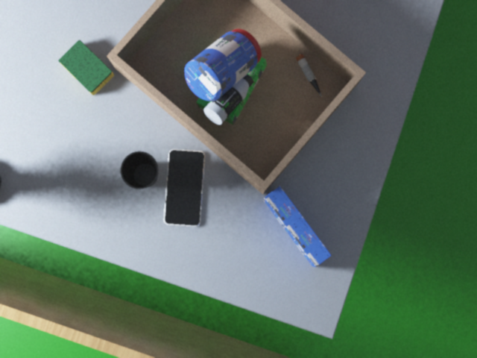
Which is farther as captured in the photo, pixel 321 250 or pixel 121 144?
pixel 121 144

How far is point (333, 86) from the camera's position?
6.148ft

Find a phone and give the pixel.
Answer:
(184, 188)

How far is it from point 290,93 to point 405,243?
826 millimetres

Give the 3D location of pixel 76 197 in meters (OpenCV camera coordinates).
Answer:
(-0.330, 0.037, 1.859)

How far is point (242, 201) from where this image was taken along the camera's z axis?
1.858 metres

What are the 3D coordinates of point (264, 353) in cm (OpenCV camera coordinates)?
(6.9, 45.3, 236.9)

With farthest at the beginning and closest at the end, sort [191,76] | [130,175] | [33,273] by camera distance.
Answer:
[33,273]
[130,175]
[191,76]

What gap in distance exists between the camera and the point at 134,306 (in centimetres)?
242.9

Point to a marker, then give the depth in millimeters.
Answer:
(308, 72), 1860 millimeters

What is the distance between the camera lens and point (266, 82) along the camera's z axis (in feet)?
6.151

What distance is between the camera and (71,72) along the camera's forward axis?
1.843 meters

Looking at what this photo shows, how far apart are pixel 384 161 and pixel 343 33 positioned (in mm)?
277

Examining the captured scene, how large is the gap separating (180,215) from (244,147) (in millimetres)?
190

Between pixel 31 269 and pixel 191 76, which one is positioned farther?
pixel 31 269

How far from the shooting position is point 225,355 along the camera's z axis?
2.034m

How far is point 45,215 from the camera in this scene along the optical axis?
6.090ft

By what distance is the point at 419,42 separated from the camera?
6.182ft

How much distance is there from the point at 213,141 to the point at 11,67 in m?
0.468
